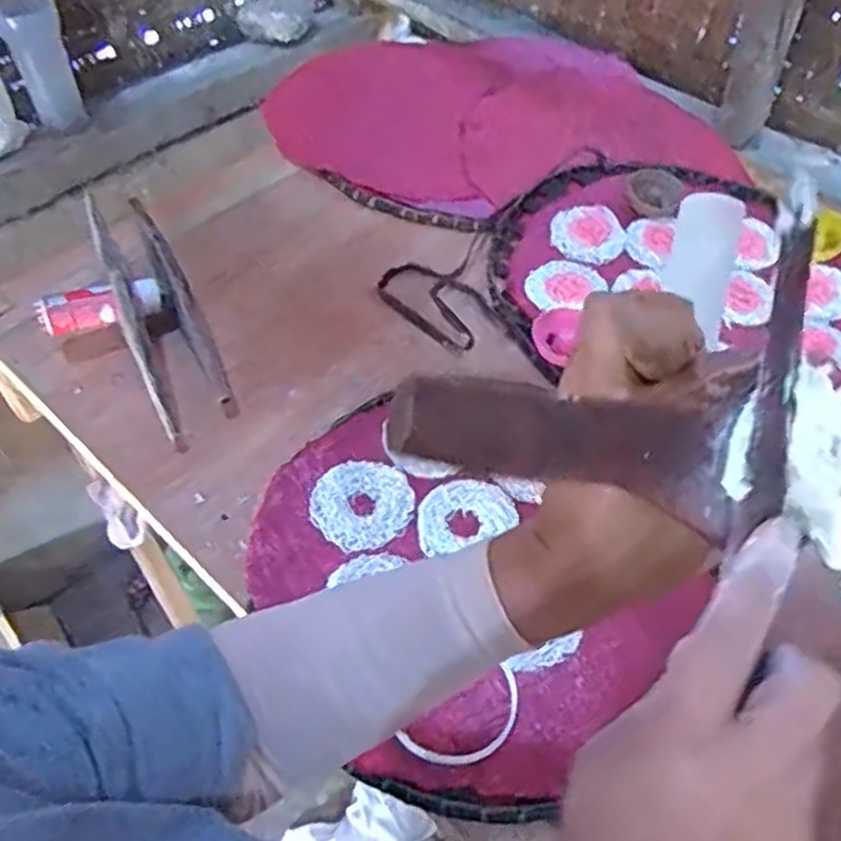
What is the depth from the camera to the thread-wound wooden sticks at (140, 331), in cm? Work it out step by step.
Edges: (85, 208), (186, 443)
Real size across the line of sight ≈ 23.6 cm
Size in pixels = √((186 - 85)² + (443 - 208)²) = 256 px
Focal length ≈ 780 px
Distance from the camera = focal length × real size / size in pixels = 780 × 23.6 / 256 = 71.9 cm
